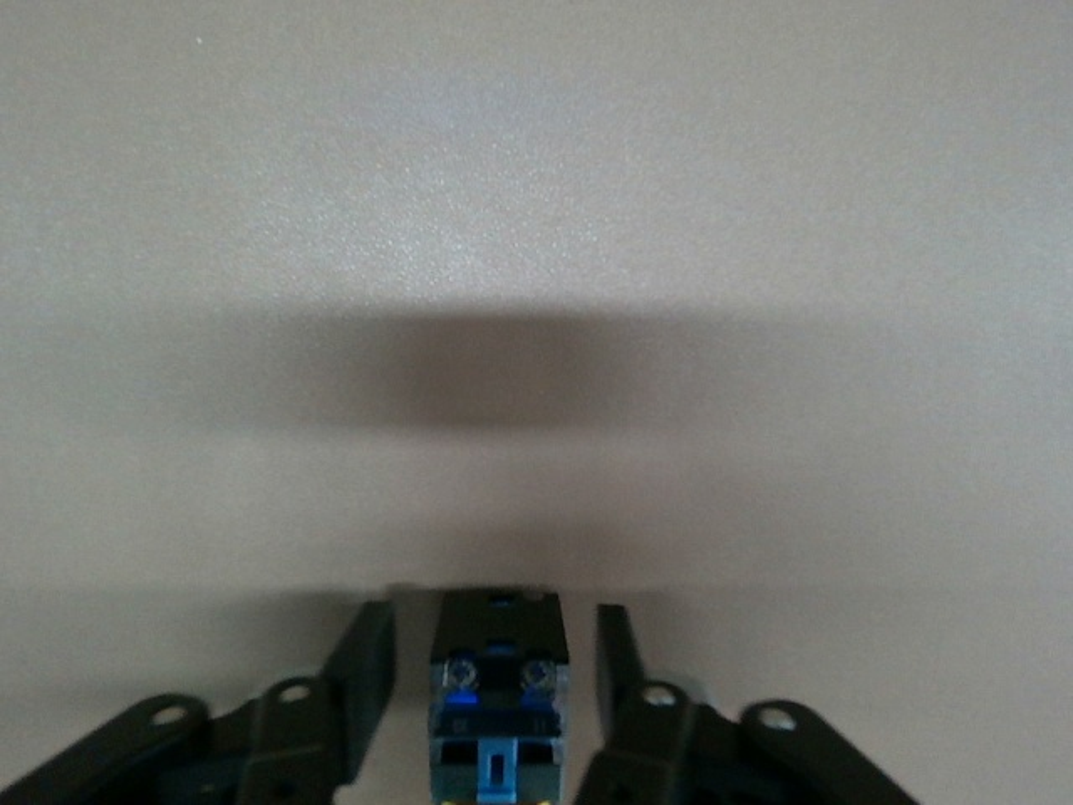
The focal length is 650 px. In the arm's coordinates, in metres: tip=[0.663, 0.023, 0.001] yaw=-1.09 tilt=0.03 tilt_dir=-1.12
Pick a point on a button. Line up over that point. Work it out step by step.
Button: pixel (497, 770)
Where the gripper would land: (498, 641)
Gap right in the image ~ 0.000 m
Gap up in the image ~ -0.015 m
Image right, in the arm's axes = (cos(yaw), sin(yaw)) = (cos(-1.09), sin(-1.09)) = (0.462, -0.887)
Image up, in the arm's axes = (-sin(yaw), cos(yaw)) = (0.887, 0.462)
Move = gap right * image right + gap up * image up = 0.000 * (0.462, -0.887) + (-0.015) * (0.887, 0.462) = (-0.013, -0.007) m
New position = tip + move = (0.663, 0.023) + (-0.013, -0.007) = (0.650, 0.016) m
Length of the move = sqrt((-0.013)**2 + (-0.007)**2) = 0.015 m
Lined up already (within 0.02 m)? 0.015 < 0.02, so yes
